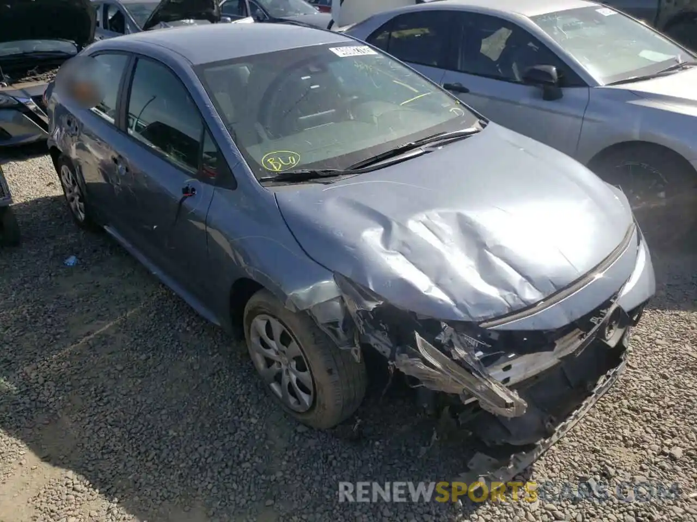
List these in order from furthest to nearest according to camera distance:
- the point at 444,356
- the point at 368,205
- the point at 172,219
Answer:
1. the point at 172,219
2. the point at 368,205
3. the point at 444,356

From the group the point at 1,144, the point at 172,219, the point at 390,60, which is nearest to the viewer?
the point at 172,219

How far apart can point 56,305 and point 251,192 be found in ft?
6.65

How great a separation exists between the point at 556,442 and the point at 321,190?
154 cm

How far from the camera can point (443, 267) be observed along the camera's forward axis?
2361mm

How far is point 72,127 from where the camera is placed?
168 inches

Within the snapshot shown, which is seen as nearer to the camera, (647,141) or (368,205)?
(368,205)

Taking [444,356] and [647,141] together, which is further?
[647,141]

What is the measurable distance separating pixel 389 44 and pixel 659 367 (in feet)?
12.3

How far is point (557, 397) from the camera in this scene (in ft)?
8.33

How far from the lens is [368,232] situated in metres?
2.49

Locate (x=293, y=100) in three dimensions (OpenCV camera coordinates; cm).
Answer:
(-30, -88, 320)

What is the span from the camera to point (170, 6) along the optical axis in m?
7.90

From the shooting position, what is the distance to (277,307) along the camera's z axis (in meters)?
2.62

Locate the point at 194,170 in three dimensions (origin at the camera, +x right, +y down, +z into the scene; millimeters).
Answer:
(-807, -476, 3055)

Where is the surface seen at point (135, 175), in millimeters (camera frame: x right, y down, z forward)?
(-1276, -513, 3484)

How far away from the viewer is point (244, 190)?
2783 mm

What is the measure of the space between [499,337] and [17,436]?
2.41 meters

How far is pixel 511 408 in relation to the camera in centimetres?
210

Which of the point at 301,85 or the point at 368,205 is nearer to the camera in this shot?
the point at 368,205

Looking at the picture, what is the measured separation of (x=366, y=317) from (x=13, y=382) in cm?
221

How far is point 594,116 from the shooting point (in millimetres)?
4207

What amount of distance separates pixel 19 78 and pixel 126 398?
5433mm
